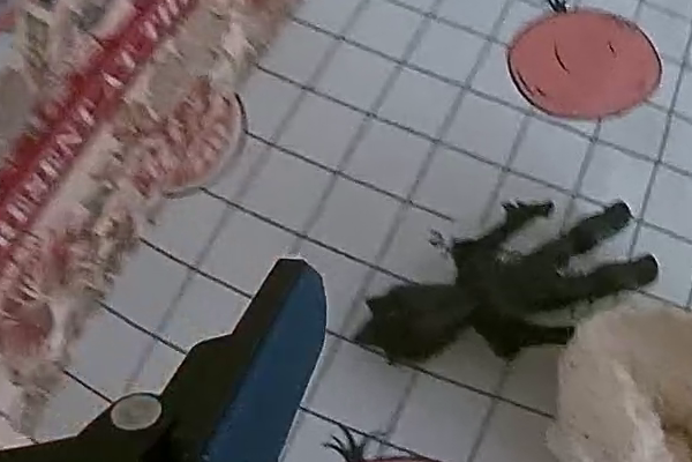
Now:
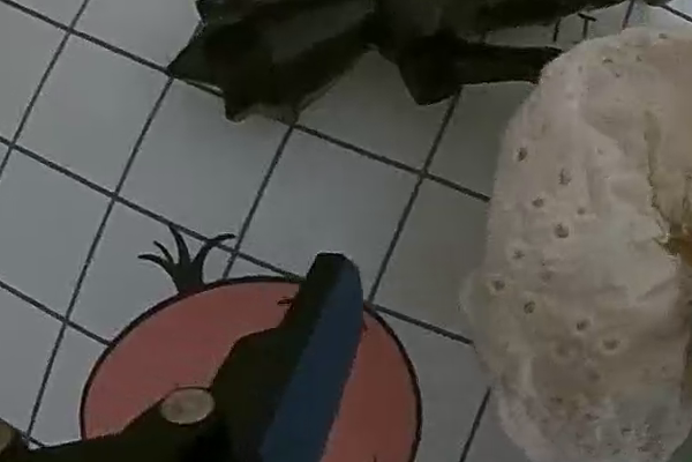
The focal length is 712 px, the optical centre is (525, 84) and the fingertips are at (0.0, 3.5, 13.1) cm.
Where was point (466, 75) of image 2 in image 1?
[522, 341]
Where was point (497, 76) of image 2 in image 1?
[539, 342]
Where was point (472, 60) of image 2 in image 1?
[526, 332]
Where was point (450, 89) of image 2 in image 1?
[513, 349]
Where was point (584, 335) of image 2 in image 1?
[617, 451]
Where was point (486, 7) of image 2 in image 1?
[535, 301]
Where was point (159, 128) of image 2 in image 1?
[332, 369]
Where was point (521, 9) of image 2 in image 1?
[554, 301]
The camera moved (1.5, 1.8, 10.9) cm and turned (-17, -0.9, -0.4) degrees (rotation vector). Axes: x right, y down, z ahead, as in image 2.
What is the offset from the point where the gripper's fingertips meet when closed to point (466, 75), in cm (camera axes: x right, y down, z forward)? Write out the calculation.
Match in image 1: (522, 341)
Lens distortion: small
Corrected for the turn = (522, 341) rotated by (17, 0.9, 0.4) degrees = (532, 119)
Shift in x = 532 − 466 = 66 px
Pixels from centre = 532 − 525 = 7 px
Depth = (focal length × move right − pixels from centre × move ahead) / shift = (712 × 1.5 − 7 × 10.9) / 66 = (1068 − 76.3) / 66 = 991.7 / 66 = 15.0 cm
Right of the camera = (x − centre x) × depth / focal length = (466 − 525) × 15.0 / 712 = -1.2 cm
Down from the camera = (y − centre y) × depth / focal length = (75 − 84) × 15.0 / 712 = -0.2 cm
From the fingertips = (right, down, depth) − fingertips = (-1.2, -0.2, 15.0) − (0.0, 3.5, 13.1) = (-1.2, -3.7, 1.9) cm
Between the fingers? no
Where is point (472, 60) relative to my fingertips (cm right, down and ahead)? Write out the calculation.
Match in image 1: (526, 332)
Lens distortion: small
Corrected for the turn = (526, 332) rotated by (17, 0.9, 0.4) degrees = (536, 111)
Shift in x = 536 − 472 = 64 px
Pixels from centre = 536 − 525 = 11 px
Depth = (focal length × move right − pixels from centre × move ahead) / shift = (712 × 1.5 − 11 × 10.9) / 64 = (1068 − 119.9) / 64 = 948.1 / 64 = 14.8 cm
Right of the camera = (x − centre x) × depth / focal length = (472 − 525) × 14.8 / 712 = -1.1 cm
Down from the camera = (y − centre y) × depth / focal length = (60 − 84) × 14.8 / 712 = -0.5 cm
From the fingertips = (right, down, depth) − fingertips = (-1.1, -0.5, 14.8) − (0.0, 3.5, 13.1) = (-1.1, -4.0, 1.7) cm
Between the fingers? no
